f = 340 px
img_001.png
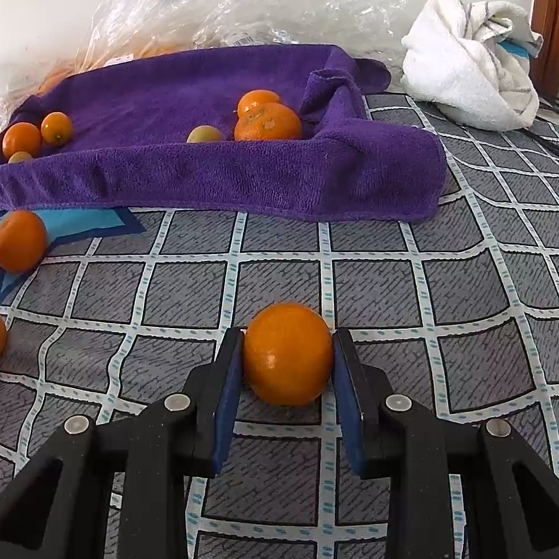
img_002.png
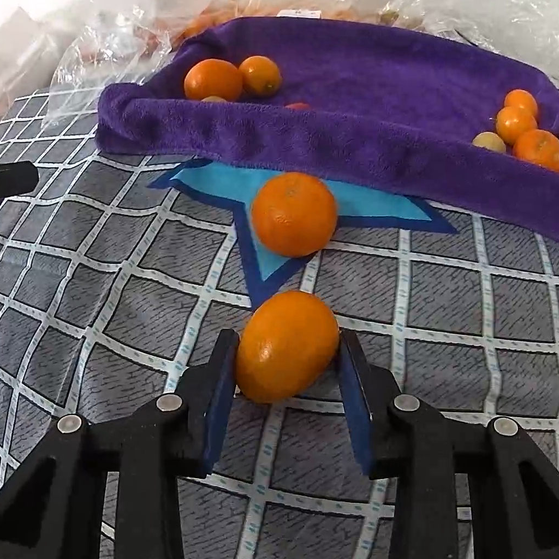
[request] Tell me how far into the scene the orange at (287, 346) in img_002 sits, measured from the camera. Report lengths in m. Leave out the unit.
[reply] 0.101
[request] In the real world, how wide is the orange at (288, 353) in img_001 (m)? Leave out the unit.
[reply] 0.029
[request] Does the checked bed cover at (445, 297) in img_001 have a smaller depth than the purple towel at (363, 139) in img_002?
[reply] Yes.
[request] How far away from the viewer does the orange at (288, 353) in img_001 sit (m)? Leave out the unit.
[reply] 0.102
